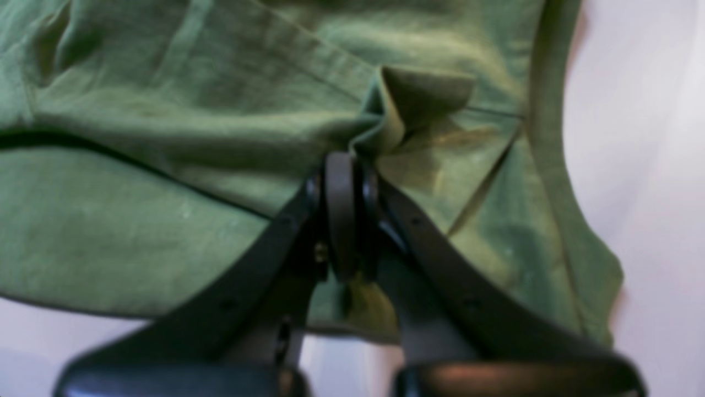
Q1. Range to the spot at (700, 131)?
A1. 13.4 cm

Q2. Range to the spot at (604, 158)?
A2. 13.3 cm

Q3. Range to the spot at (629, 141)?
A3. 13.4 cm

